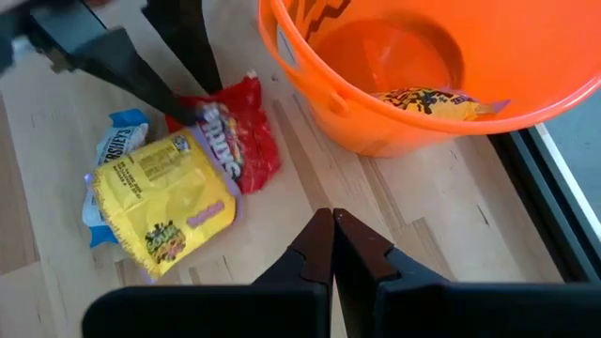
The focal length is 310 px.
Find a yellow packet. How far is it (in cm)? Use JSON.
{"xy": [165, 197], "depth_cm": 18.5}
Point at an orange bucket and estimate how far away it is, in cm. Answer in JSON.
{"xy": [503, 50], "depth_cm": 17.2}
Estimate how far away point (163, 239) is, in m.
0.180
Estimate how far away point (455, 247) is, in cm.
20.7
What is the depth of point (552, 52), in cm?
13.7
